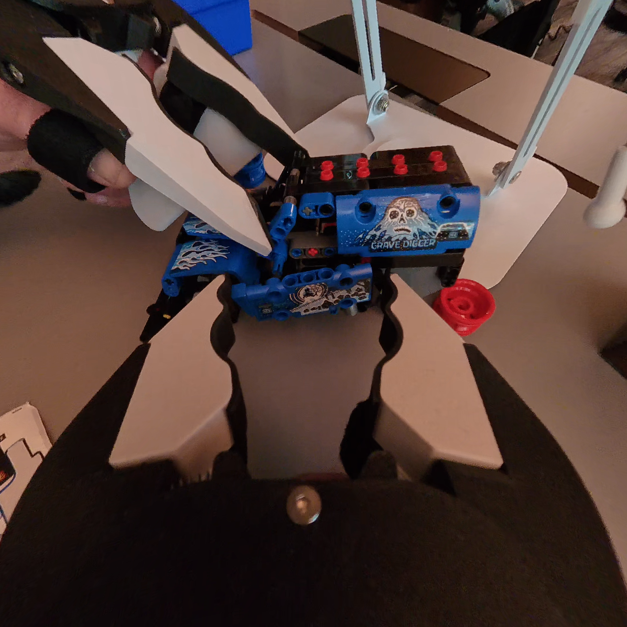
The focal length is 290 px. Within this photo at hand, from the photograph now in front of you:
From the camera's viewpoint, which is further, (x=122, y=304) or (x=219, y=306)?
(x=122, y=304)

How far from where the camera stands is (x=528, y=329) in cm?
18.9

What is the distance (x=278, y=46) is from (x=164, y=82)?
0.337 metres

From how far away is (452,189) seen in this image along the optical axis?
11.5 cm

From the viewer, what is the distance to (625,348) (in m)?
0.166

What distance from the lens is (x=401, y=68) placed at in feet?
1.127

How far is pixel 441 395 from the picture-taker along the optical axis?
0.075 meters

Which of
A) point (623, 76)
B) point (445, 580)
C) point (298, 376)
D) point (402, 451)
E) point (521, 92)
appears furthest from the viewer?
point (623, 76)

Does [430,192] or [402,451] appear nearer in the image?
[402,451]

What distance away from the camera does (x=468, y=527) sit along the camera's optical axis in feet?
0.161

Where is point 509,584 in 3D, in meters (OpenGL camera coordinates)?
(0.027, -0.038, -0.044)

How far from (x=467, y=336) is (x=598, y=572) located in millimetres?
151

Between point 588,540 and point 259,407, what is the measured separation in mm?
142

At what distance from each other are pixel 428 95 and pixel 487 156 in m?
0.117

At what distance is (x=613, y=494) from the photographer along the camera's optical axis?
0.149 meters

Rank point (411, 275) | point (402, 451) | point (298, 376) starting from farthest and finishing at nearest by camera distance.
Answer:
point (298, 376) → point (411, 275) → point (402, 451)

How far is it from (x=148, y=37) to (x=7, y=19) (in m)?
0.057

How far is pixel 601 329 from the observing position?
0.188 metres

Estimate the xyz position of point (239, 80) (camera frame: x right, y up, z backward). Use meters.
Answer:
(-0.039, 0.123, -0.149)

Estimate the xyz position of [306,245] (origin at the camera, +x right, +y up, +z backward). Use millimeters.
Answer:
(-4, 32, -134)

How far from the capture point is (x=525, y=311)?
0.195m

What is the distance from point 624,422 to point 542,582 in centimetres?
18.0

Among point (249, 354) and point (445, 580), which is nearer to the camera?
point (445, 580)
